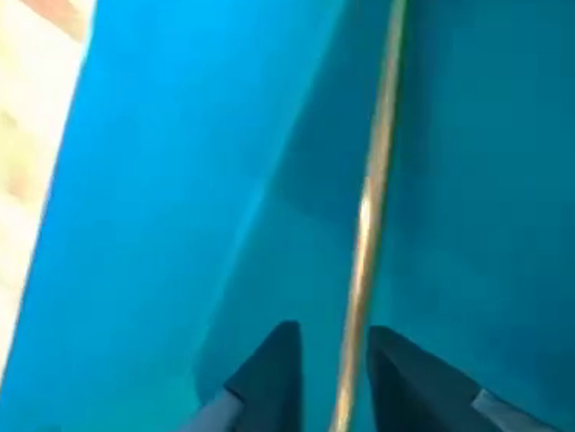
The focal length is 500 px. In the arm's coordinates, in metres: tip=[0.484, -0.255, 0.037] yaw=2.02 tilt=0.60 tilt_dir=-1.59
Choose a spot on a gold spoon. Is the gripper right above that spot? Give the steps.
Gold spoon: at (365, 225)
Spot straight below the gripper: (395, 318)
Error right in the image ≈ -0.006 m
Error up in the image ≈ 0.025 m
Image right, in the arm's axes = (cos(yaw), sin(yaw)) = (cos(2.02), sin(2.02)) = (-0.434, 0.901)
Image up, in the arm's axes = (-sin(yaw), cos(yaw)) = (-0.901, -0.434)
Move = error right × image right + error up × image up = -0.006 × (-0.434, 0.901) + 0.025 × (-0.901, -0.434) = (-0.020, -0.016) m
Goal = tip + move = (0.484, -0.255) + (-0.020, -0.016) = (0.464, -0.271) m
Distance to move = √((-0.020)² + (-0.016)²) = 0.026 m
Lined up (within 0.02 m)? 0.026 ≥ 0.02, so no
